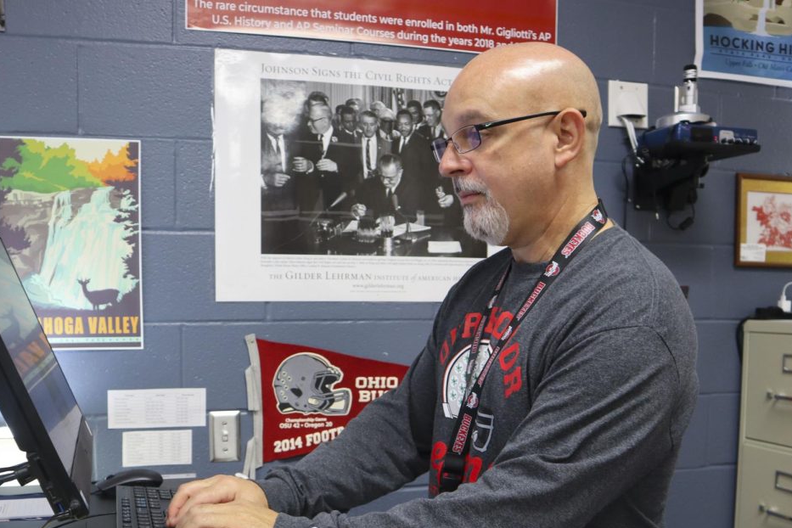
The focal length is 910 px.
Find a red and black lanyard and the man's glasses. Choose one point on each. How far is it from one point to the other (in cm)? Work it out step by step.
Red and black lanyard: at (475, 387), depth ≈ 119.2 cm
Man's glasses: at (473, 133), depth ≈ 122.1 cm
Offset across the image ≈ 34.0 cm
Depth offset = 122.1 - 119.2 = 2.9 cm
Distance = sqrt(offset across the image^2 + depth offset^2) = sqrt(34.0^2 + 2.9^2) = 34.1 cm
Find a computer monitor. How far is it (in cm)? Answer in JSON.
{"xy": [3, 377], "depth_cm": 88.8}
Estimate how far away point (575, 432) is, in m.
0.993
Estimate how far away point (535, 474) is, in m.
0.992
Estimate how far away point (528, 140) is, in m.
1.193
